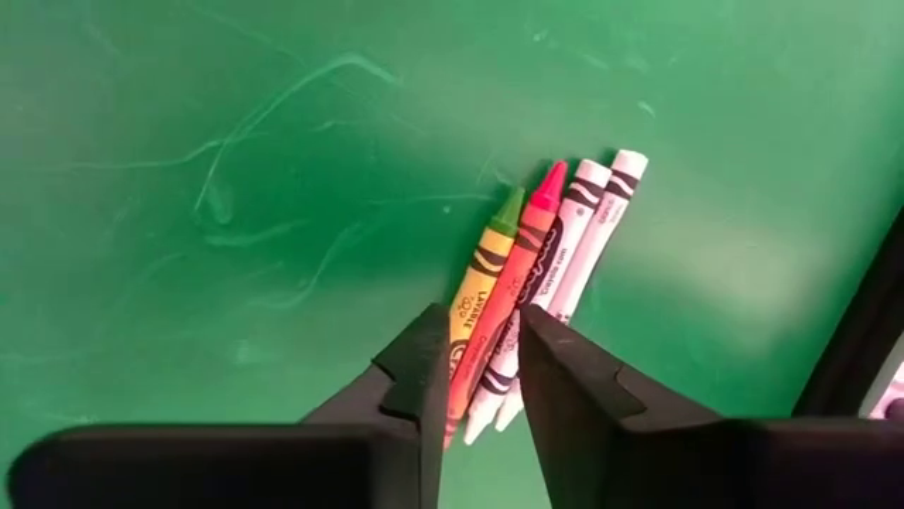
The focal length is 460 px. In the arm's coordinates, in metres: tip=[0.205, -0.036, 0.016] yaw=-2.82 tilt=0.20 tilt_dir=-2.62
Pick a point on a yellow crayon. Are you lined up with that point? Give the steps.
Yellow crayon: at (490, 253)
Spot straight below the gripper: (473, 295)
Gap right in the image: about 0.006 m
Gap up in the image: about 0.011 m
Image right, in the arm's axes = (cos(yaw), sin(yaw)) = (cos(-2.82), sin(-2.82)) = (-0.949, -0.316)
Image up, in the arm's axes = (-sin(yaw), cos(yaw)) = (0.316, -0.949)
Move = gap right * image right + gap up * image up = 0.006 * (-0.949, -0.316) + 0.011 * (0.316, -0.949) = (-0.002, -0.012) m
New position = tip + move = (0.205, -0.036) + (-0.002, -0.012) = (0.203, -0.048) m
Distance to move = sqrt((-0.002)^2 + (-0.012)^2) = 0.012 m
Lined up (within 0.02 m)? 0.012 < 0.02, so yes
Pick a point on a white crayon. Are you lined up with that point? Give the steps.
White crayon: at (629, 164)
Spot straight below the gripper: (473, 295)
Gap right in the image: about 0.047 m
Gap up in the image: about 0.034 m
Image right, in the arm's axes = (cos(yaw), sin(yaw)) = (cos(-2.82), sin(-2.82)) = (-0.949, -0.316)
Image up, in the arm's axes = (-sin(yaw), cos(yaw)) = (0.316, -0.949)
Move = gap right * image right + gap up * image up = 0.047 * (-0.949, -0.316) + 0.034 * (0.316, -0.949) = (-0.034, -0.047) m
New position = tip + move = (0.205, -0.036) + (-0.034, -0.047) = (0.171, -0.083) m
Distance to move = sqrt((-0.034)^2 + (-0.047)^2) = 0.058 m
Lined up (within 0.02 m)? 0.058 >= 0.02, so no
